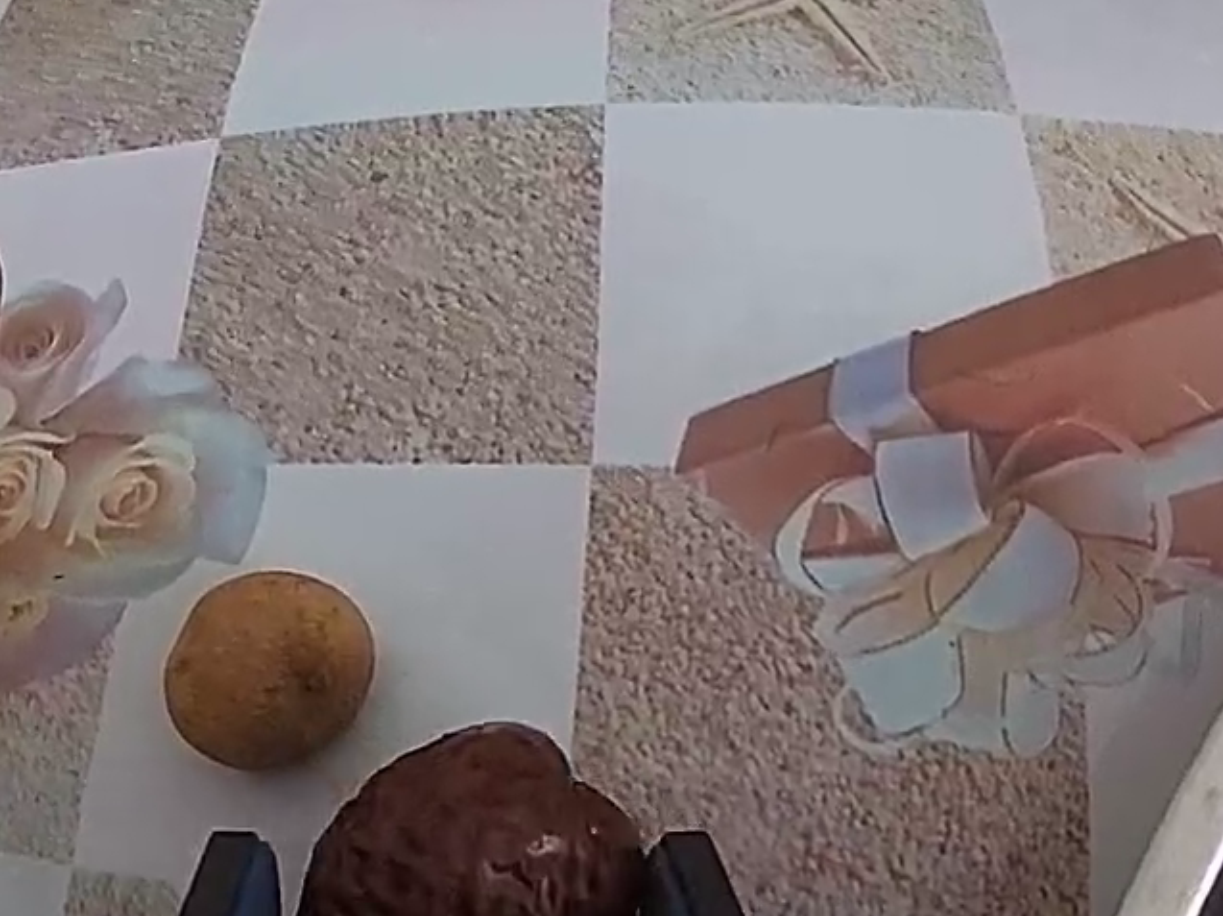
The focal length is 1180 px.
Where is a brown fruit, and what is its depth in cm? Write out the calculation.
Location: (277, 651)
Edge pixels: (223, 762), (315, 579)
Apparent span = sqrt((315 - 223)^2 + (762 - 579)^2) = 205 px
Actual span: about 2.5 cm
Distance from the camera = focal length * actual span / apparent span = 1180 * 2.5 / 205 = 14.4 cm
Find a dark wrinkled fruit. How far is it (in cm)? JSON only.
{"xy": [469, 886], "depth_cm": 11.0}
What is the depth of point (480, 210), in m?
0.176
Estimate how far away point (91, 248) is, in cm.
19.3
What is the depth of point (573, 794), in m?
0.117
